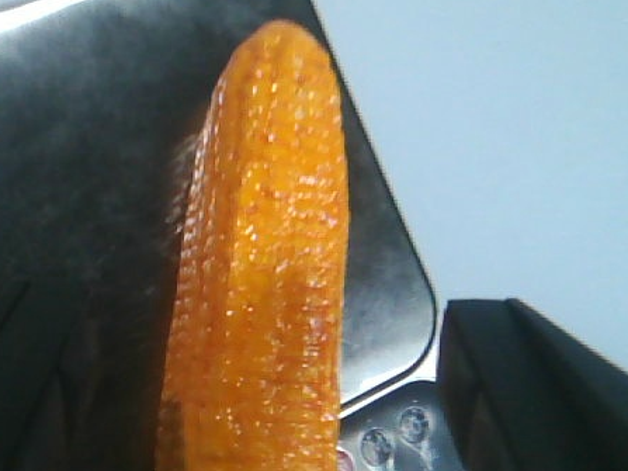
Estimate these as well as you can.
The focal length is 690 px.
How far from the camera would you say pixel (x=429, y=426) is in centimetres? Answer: 22.9 centimeters.
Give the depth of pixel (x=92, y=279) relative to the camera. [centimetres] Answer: 18.7 centimeters.
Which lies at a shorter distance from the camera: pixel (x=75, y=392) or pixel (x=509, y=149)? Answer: Pixel (x=75, y=392).
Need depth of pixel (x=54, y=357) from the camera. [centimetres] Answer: 8.9 centimeters.
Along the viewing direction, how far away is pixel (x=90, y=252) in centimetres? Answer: 18.8 centimeters.
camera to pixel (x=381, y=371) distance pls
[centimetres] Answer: 21.4 centimeters.
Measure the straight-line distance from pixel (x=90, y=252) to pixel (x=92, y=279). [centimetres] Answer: 0.7 centimeters.
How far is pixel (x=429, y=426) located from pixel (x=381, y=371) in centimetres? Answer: 3.0 centimeters.
